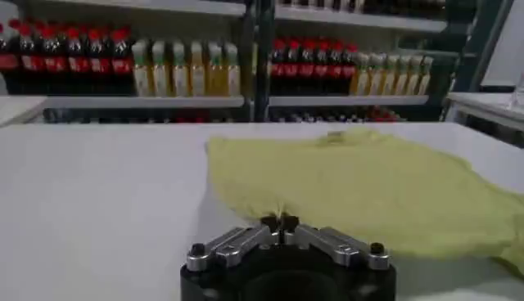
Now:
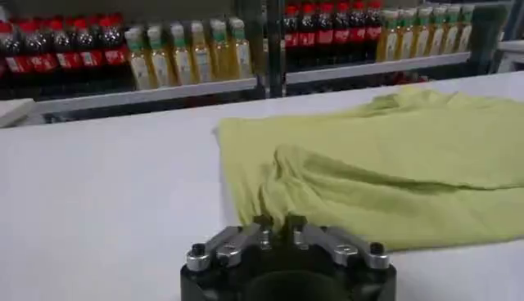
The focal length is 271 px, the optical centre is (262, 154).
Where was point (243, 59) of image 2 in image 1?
[233, 80]
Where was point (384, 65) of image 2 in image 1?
[356, 99]
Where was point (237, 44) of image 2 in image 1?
[230, 68]
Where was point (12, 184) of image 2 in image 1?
[54, 170]
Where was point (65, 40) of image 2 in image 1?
[78, 46]
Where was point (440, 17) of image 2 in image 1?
[405, 65]
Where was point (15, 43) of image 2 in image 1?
[32, 44]
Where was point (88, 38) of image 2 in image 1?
[99, 47]
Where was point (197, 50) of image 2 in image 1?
[194, 68]
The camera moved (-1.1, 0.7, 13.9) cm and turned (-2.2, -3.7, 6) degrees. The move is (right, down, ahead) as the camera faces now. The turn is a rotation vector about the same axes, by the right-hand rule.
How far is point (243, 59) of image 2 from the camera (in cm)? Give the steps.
Same point in image 1: (233, 80)
Lens distortion: small
With the camera's turn undone = (233, 80) rotated by (2.2, 3.7, -6) degrees = (242, 72)
Shift in y = 72 - 59 = 13 px
Pixels from centre = 72 - 154 = -82 px
Depth = (focal length × move down - pixels from centre × move ahead) / shift = (271 × 0.7 - (-82) × 13.9) / 13 = (189.7 - (-1139.8)) / 13 = 1329.5 / 13 = 102.3 cm
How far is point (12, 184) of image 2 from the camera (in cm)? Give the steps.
Same point in image 1: (54, 170)
Lens distortion: small
With the camera's turn undone = (54, 170) rotated by (2.2, 3.7, -6) degrees = (83, 179)
Shift in x = 83 - 12 = 71 px
Pixels from centre = 83 - 262 = -179 px
Depth = (focal length × move right - pixels from centre × move ahead) / shift = (271 × (-1.1) - (-179) × 13.9) / 71 = (-298.1 - (-2488.1)) / 71 = 2190 / 71 = 30.8 cm
